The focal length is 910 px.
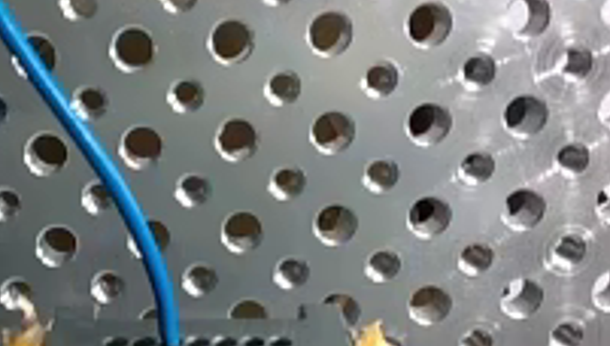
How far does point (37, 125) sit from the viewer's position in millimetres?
185

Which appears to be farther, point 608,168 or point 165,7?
point 608,168

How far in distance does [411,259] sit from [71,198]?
2.96 inches

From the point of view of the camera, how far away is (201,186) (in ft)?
0.65

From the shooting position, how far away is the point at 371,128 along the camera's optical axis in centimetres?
19.7

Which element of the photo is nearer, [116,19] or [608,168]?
[116,19]

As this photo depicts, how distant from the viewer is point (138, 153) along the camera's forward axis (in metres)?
0.20

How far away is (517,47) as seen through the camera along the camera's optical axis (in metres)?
0.20

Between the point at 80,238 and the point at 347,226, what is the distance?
59 mm

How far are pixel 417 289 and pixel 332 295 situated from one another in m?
0.02

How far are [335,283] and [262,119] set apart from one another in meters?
0.04

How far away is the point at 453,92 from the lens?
0.650ft

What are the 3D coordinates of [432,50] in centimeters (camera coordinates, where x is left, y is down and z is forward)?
(-2.6, -2.5, 19.6)

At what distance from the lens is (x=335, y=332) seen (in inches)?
4.75

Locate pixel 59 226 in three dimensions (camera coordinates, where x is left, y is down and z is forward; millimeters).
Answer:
(52, 11, 191)

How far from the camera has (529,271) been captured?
0.683ft

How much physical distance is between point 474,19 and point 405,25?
14 mm

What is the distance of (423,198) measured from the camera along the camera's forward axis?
207 millimetres

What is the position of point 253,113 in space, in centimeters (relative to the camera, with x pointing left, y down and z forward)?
(1.1, -1.2, 19.2)

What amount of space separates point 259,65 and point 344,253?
0.148 ft
